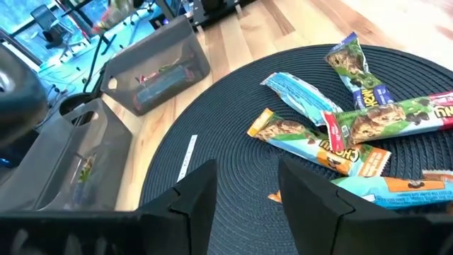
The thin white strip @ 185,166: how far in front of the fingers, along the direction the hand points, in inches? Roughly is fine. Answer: 7in
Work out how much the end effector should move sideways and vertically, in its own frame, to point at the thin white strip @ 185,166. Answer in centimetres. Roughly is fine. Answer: Left: 7cm, down: 10cm
